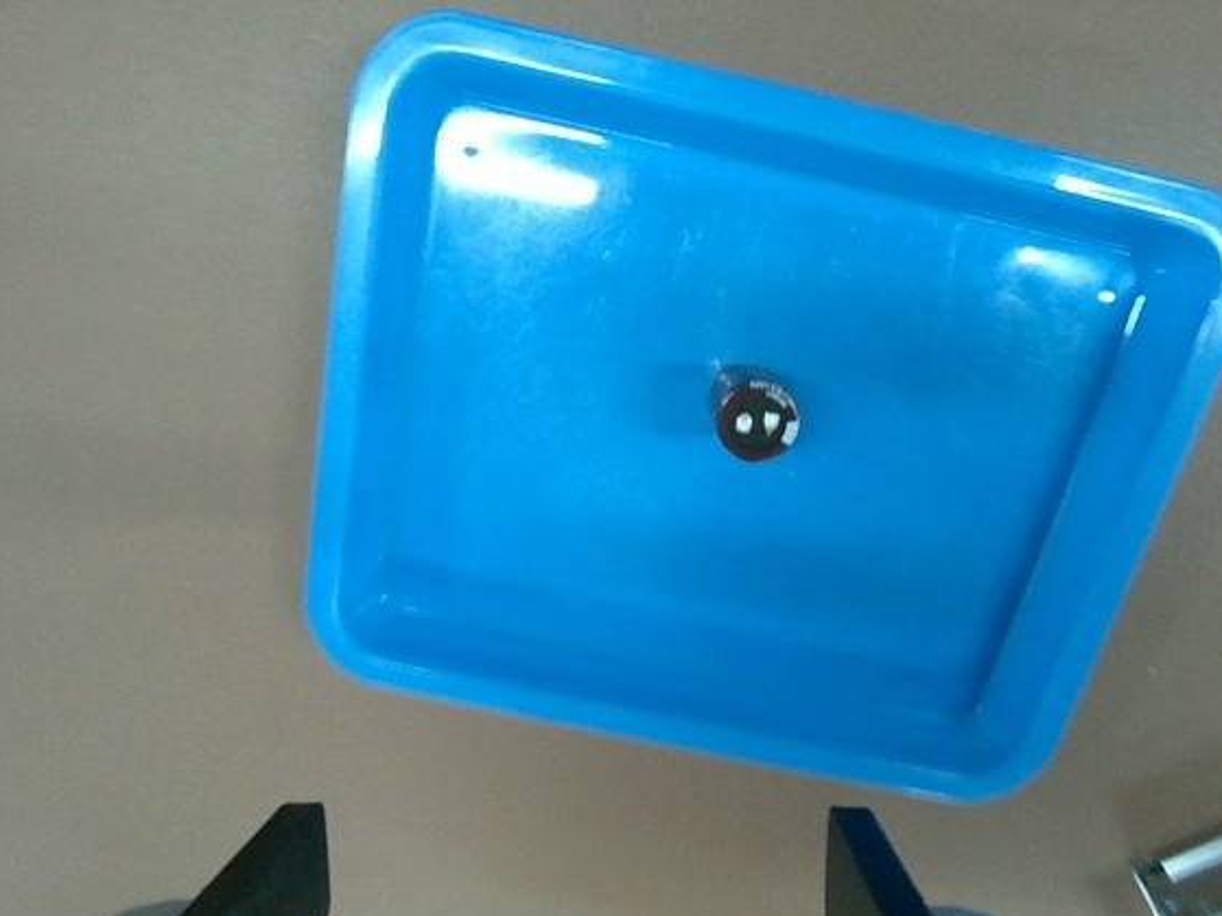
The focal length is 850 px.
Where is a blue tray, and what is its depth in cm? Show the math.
Pixel: (591, 230)
Endpoints: (332, 330), (1158, 512)
Apparent size = √((1158 − 332)² + (512 − 330)²) = 846 px
Actual size ≈ 33.2 cm
Depth = focal length × actual size ÷ apparent size = 850 × 33.2 ÷ 846 = 33.4 cm
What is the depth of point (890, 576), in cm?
37.9
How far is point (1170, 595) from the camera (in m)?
0.381
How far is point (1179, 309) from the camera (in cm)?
32.0
